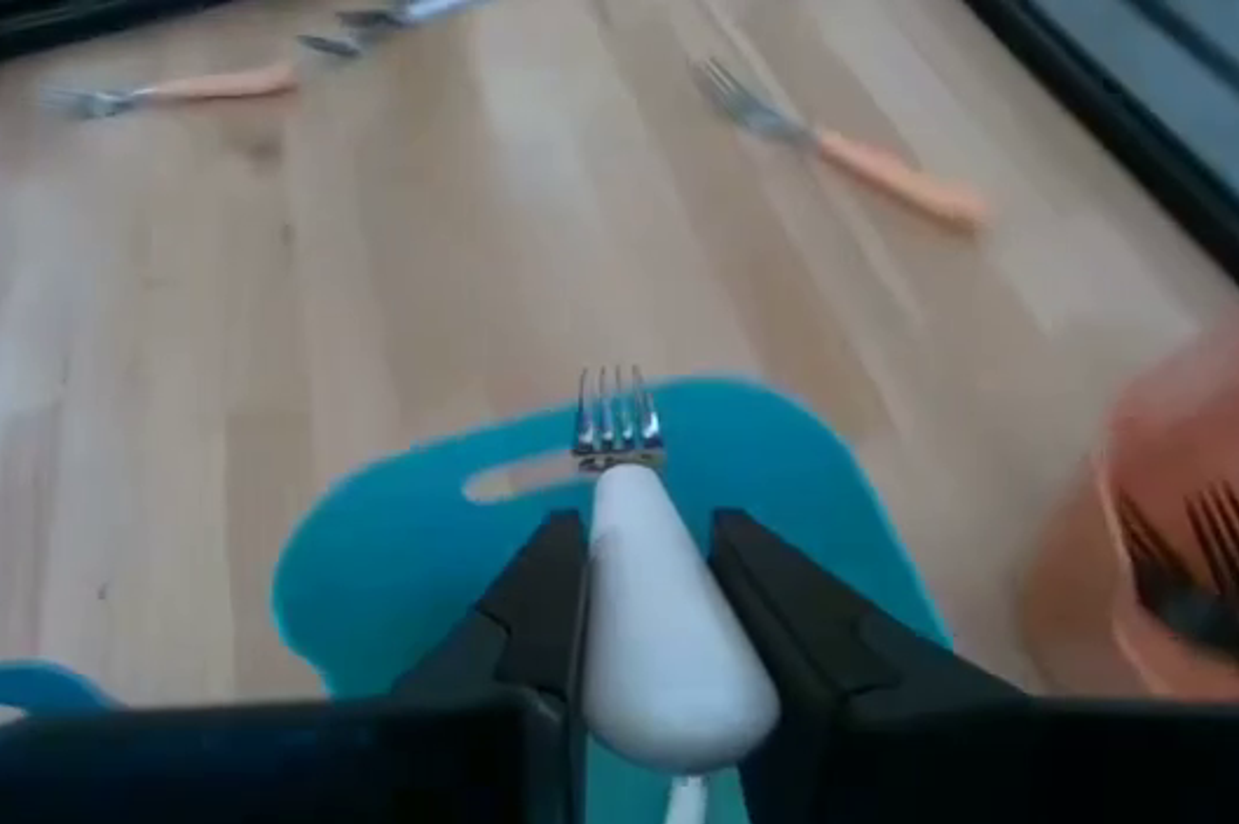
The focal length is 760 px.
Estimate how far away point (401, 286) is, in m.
0.434
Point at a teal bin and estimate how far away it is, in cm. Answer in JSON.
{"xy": [399, 551], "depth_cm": 26.7}
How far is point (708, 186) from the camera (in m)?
0.443
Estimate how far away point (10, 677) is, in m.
0.230
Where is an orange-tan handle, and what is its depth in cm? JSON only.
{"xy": [949, 202], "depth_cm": 41.4}
